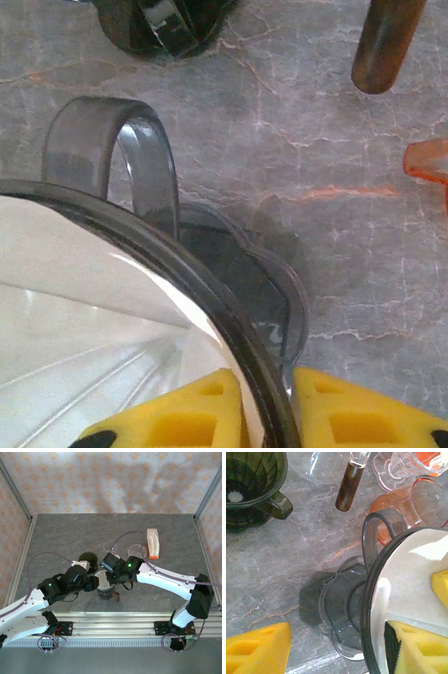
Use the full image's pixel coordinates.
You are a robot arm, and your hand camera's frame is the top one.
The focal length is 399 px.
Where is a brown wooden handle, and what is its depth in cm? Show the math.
Location: (386, 42)
Opposite edges: (362, 32), (407, 49)
Size in the image = √((407 - 362)² + (49 - 32)²) = 48 px
Physical size ≈ 2.1 cm
Distance from the camera = focal length × physical size / size in the image = 399 × 2.1 / 48 = 17.5 cm
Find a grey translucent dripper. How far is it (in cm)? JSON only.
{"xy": [95, 111], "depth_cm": 8.5}
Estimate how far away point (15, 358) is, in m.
0.098
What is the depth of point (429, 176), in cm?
19.2
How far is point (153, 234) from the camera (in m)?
0.069
